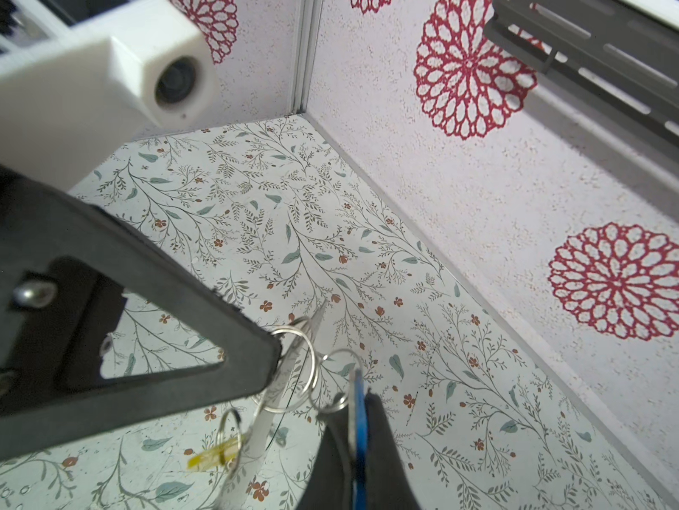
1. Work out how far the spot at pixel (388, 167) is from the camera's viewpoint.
About 63.1 cm.
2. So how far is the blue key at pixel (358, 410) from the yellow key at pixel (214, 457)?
About 31.4 cm.
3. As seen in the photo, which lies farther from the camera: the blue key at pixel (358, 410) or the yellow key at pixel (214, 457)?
The yellow key.
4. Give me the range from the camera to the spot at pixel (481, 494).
About 34.7 cm.
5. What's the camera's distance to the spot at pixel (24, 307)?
About 7.7 cm.
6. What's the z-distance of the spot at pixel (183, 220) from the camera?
About 47.4 cm.
